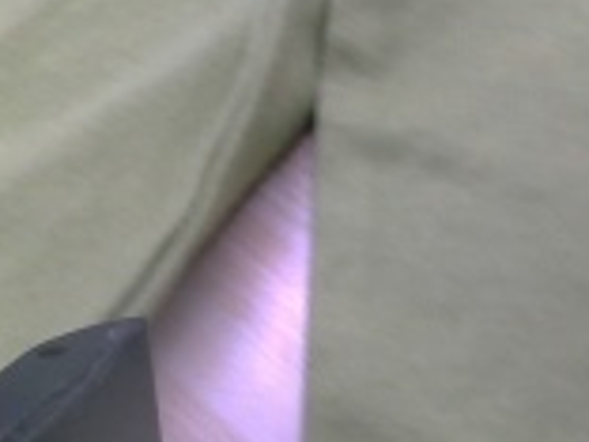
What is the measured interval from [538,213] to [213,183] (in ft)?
0.178

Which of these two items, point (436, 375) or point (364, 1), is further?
point (364, 1)

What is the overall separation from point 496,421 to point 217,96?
7.7 cm

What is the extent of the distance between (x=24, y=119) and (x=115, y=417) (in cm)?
8.9

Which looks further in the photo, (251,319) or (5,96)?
(5,96)

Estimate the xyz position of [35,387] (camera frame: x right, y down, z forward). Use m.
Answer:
(-0.022, 0.015, 0.077)

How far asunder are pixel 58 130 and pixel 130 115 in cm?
1.3

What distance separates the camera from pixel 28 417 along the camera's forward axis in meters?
0.072

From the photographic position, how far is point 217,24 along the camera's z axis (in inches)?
6.46

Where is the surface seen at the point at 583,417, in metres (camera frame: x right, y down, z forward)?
(0.041, 0.028, 0.112)

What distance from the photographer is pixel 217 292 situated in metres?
0.134

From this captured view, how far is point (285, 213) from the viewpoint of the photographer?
0.461ft

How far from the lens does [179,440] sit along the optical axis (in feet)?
0.401

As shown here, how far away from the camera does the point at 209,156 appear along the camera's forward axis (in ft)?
0.480

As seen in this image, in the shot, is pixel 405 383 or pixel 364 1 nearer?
pixel 405 383

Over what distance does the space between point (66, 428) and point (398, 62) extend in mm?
100

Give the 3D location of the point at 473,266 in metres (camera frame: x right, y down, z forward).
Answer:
(0.029, 0.007, 0.128)

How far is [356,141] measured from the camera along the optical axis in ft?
0.478

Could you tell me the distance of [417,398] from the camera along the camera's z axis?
0.388ft

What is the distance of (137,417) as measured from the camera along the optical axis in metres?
0.088
